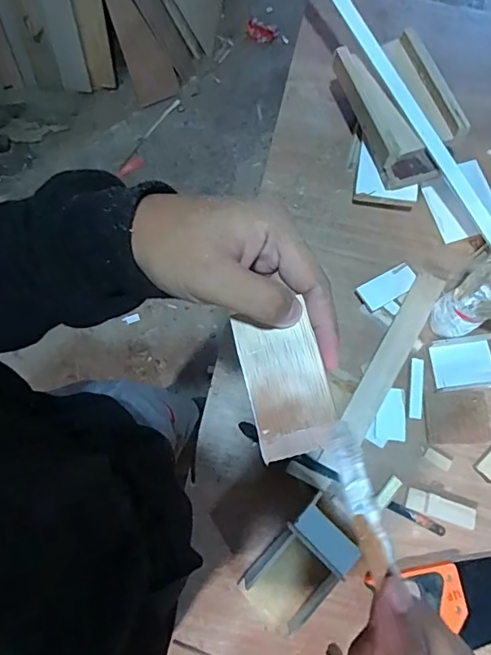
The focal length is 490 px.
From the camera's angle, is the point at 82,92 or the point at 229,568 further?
the point at 82,92

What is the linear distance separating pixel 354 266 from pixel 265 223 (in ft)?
1.87

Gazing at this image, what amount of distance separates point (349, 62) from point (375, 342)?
16.94 inches

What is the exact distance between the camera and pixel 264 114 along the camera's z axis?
5.757 ft

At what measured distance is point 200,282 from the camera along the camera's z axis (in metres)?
0.24

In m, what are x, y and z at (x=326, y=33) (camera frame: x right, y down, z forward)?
(0.153, -0.557, 0.940)

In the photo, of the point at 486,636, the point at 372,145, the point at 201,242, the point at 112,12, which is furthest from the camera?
the point at 112,12

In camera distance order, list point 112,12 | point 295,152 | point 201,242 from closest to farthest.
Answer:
point 201,242, point 295,152, point 112,12

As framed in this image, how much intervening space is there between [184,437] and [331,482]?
0.981ft

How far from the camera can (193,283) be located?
0.25 meters

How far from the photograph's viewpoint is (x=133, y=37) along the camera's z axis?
169.4 centimetres

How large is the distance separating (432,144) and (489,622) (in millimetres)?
673

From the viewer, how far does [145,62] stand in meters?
1.76

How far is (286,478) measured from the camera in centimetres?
69.7

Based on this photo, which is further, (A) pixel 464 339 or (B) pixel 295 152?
(B) pixel 295 152

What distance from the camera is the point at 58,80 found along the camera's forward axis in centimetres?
171.9

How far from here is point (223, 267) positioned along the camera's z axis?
24.2 cm

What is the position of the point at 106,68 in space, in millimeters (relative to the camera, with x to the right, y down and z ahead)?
(-486, -902, 1729)

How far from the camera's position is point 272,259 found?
262mm

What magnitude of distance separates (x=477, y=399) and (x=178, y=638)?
528mm

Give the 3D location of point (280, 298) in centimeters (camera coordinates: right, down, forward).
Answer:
(1.7, -1.4, 24.2)

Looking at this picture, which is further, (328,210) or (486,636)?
(328,210)

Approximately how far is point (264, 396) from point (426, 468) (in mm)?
529
